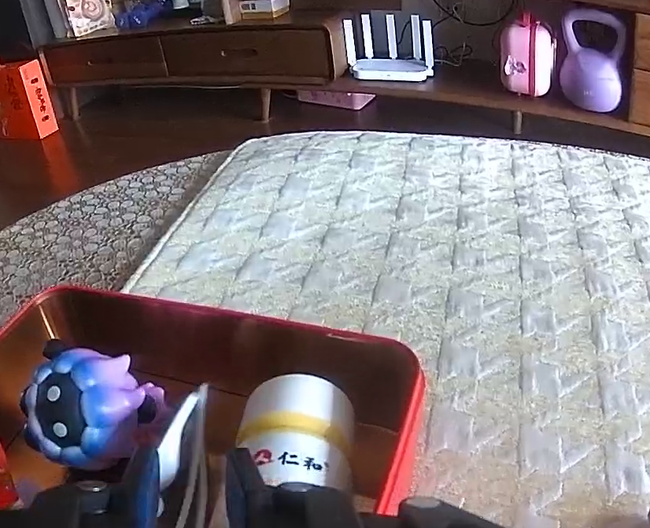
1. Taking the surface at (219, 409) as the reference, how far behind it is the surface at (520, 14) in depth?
47 inches
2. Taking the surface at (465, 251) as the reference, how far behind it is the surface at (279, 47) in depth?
50 inches
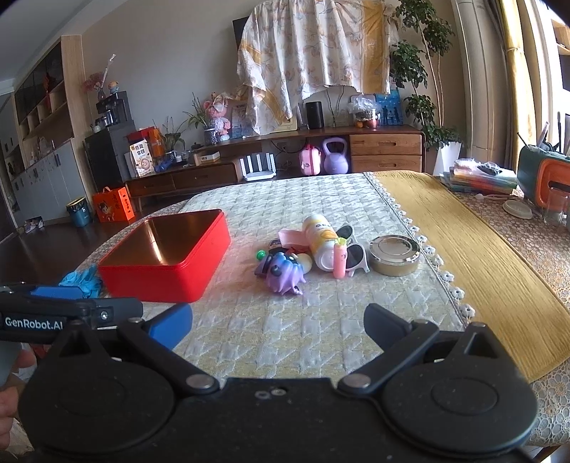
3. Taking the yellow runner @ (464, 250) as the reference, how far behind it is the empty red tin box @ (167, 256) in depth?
4 inches
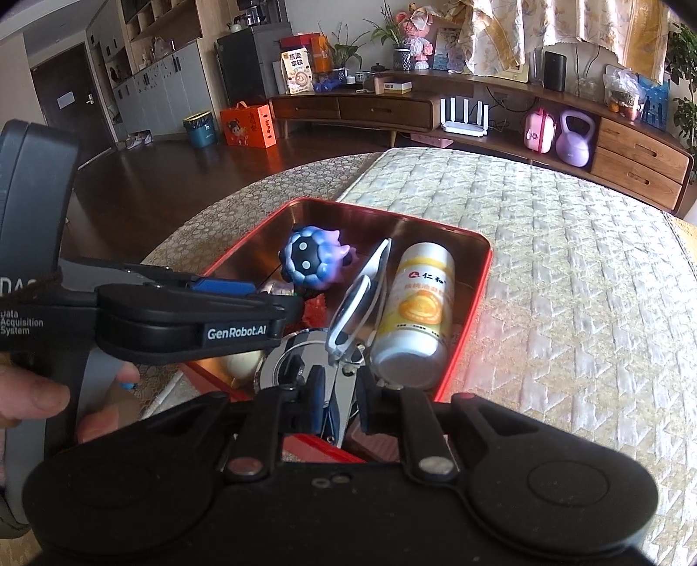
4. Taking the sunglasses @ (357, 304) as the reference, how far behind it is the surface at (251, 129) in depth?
71 inches
